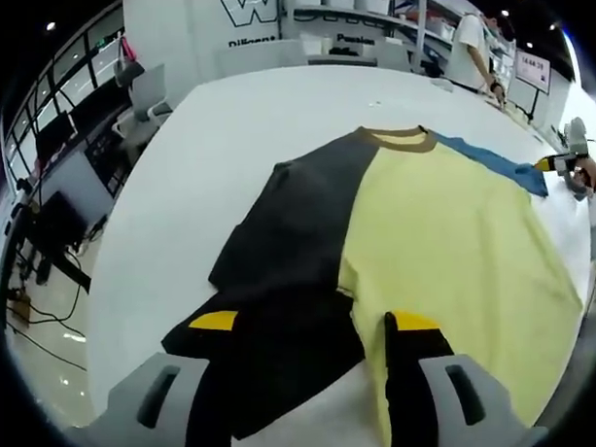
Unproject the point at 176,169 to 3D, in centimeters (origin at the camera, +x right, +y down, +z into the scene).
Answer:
(-16.6, -7.3, 24.0)

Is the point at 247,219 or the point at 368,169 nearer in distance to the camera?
the point at 247,219

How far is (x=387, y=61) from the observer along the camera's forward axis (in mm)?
1495

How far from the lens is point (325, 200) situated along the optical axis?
0.562 feet

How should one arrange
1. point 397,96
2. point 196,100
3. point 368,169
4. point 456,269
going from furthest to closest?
point 196,100, point 397,96, point 368,169, point 456,269

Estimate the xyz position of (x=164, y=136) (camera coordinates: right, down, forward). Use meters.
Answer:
(-0.272, -0.176, 0.329)

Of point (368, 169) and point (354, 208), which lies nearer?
point (354, 208)

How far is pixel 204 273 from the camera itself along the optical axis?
5.71 inches

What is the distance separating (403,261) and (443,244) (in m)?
0.046

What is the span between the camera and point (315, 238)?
0.148 m

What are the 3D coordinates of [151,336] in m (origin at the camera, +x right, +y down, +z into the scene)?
(-0.114, 0.087, 0.111)

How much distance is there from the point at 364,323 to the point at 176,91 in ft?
6.429

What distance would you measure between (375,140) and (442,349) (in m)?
0.246

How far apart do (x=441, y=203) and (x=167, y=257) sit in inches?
10.36

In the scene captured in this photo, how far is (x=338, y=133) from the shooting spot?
262 millimetres

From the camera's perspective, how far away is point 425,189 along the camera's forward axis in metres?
0.181

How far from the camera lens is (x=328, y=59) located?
5.074 feet

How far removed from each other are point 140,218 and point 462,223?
34.2cm

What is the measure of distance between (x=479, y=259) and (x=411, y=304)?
0.087 m

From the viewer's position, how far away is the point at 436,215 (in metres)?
0.159

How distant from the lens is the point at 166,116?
1.337 m

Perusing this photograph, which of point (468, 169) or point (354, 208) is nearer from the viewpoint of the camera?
point (354, 208)

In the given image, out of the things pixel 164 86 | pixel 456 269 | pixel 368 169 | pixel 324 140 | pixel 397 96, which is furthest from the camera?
pixel 164 86
